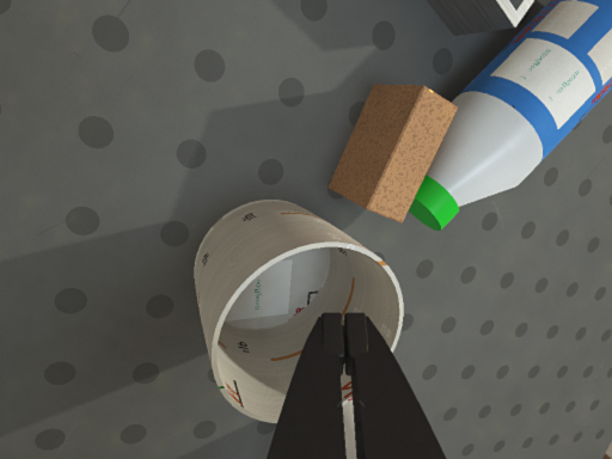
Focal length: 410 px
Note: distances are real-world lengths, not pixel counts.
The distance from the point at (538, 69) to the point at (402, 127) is 2.9 inches.
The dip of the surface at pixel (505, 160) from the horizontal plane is 27 degrees.
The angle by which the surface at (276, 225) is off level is 88 degrees.
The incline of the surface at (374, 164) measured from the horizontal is 90 degrees.
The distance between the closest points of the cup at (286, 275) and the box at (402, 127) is 0.6 inches.
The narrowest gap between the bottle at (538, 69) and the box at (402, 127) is 0.2 inches.
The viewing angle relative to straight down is 29 degrees.
